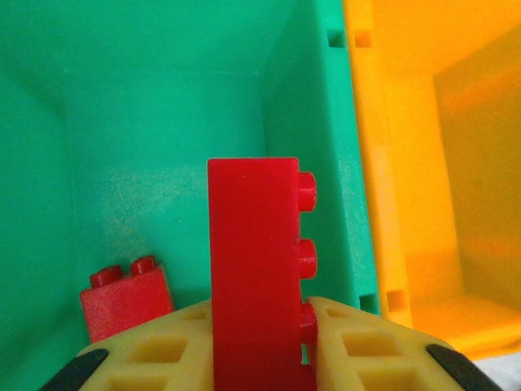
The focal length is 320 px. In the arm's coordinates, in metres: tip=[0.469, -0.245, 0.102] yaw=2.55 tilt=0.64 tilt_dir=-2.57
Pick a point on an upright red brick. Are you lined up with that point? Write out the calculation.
Upright red brick: at (252, 244)
Spot straight below the gripper: (266, 314)
Offset right in the picture ≈ -0.011 m
Offset up in the picture ≈ 0.020 m
Picture right, in the arm's axes = (cos(yaw), sin(yaw)) = (cos(2.55), sin(2.55)) = (-0.830, 0.558)
Picture up, in the arm's axes = (-sin(yaw), cos(yaw)) = (-0.558, -0.830)
Move = offset right * picture right + offset up * picture up = -0.011 * (-0.830, 0.558) + 0.020 * (-0.558, -0.830) = (-0.002, -0.023) m
Goal = tip + move = (0.469, -0.245) + (-0.002, -0.023) = (0.467, -0.268) m
Length of the move = sqrt((-0.002)^2 + (-0.023)^2) = 0.023 m
Lined up (within 0.02 m)? 0.023 >= 0.02, so no
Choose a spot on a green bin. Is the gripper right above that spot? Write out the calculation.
Green bin: at (163, 122)
Spot straight below the gripper: (266, 314)
Offset right in the picture ≈ -0.033 m
Offset up in the picture ≈ 0.081 m
Picture right, in the arm's axes = (cos(yaw), sin(yaw)) = (cos(2.55), sin(2.55)) = (-0.830, 0.558)
Picture up, in the arm's axes = (-sin(yaw), cos(yaw)) = (-0.558, -0.830)
Move = offset right * picture right + offset up * picture up = -0.033 * (-0.830, 0.558) + 0.081 * (-0.558, -0.830) = (-0.018, -0.086) m
Goal = tip + move = (0.469, -0.245) + (-0.018, -0.086) = (0.451, -0.331) m
Length of the move = sqrt((-0.018)^2 + (-0.086)^2) = 0.088 m
Lined up (within 0.02 m)? 0.088 >= 0.02, so no
